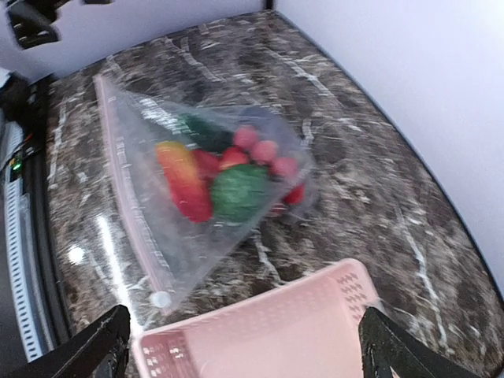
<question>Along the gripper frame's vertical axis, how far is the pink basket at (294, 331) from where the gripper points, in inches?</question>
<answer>down by 9.5 in</answer>
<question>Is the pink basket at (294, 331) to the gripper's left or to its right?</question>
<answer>right</answer>
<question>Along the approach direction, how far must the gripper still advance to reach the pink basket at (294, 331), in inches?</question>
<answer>6.3 in</answer>
